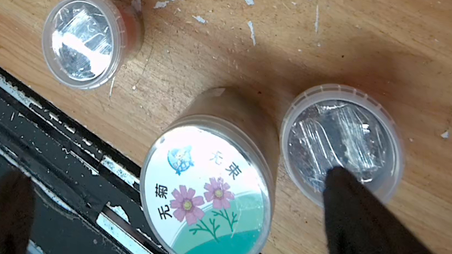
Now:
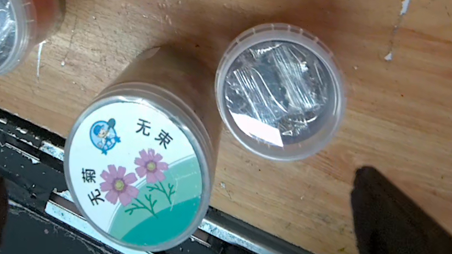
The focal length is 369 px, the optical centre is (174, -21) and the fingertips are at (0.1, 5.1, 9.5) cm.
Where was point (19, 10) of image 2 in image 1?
[116, 37]
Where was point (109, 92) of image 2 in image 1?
[187, 120]
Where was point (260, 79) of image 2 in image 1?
[323, 133]
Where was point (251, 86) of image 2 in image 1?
[314, 139]
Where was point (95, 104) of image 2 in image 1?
[174, 129]
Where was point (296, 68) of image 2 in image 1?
[358, 129]
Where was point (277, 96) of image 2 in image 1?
[337, 152]
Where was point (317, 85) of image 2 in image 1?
[377, 148]
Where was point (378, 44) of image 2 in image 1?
[435, 121]
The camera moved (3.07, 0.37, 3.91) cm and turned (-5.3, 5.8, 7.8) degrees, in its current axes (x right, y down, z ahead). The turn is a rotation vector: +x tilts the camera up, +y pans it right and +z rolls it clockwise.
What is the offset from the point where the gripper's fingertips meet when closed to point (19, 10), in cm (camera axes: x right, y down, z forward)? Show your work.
In image 1: (116, 37)
Lens distortion: small
With the camera's turn undone = (116, 37) rotated by (5.3, -5.8, -7.8) degrees = (84, 13)
Disparity in x = 84 - 19 = 65 px
Pixels from centre = 84 - 174 = -90 px
Depth = (focal length × move right - pixels from centre × move ahead) / disparity = (369 × 3.07 - (-90) × 3.91) / 65 = (1132.83 - (-351.9)) / 65 = 1484.73 / 65 = 22.8 cm
Right of the camera = (x - centre x) × depth / focal length = (19 - 174) × 22.8 / 369 = -9.6 cm
Down from the camera = (y - centre y) × depth / focal length = (10 - (-21)) × 22.8 / 369 = 1.9 cm
From the fingertips = (right, down, depth) - fingertips = (-9.6, 1.9, 22.8) - (0.1, 5.1, 9.5) = (-9.7, -3.2, 13.3) cm
Between the fingers? no
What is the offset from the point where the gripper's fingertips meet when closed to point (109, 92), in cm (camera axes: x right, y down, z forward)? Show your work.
In image 1: (187, 120)
Lens distortion: small
With the camera's turn undone = (187, 120) rotated by (5.3, -5.8, -7.8) degrees = (166, 82)
Disparity in x = 166 - 109 = 57 px
Pixels from centre = 166 - 174 = -8 px
Depth = (focal length × move right - pixels from centre × move ahead) / disparity = (369 × 3.07 - (-8) × 3.91) / 57 = (1132.83 - (-31.28)) / 57 = 1164.11 / 57 = 20.4 cm
Right of the camera ≈ -3.6 cm
Down from the camera ≈ 5.8 cm
From the fingertips = (right, down, depth) - fingertips = (-3.6, 5.8, 20.4) - (0.1, 5.1, 9.5) = (-3.7, 0.7, 10.9) cm
Between the fingers? no
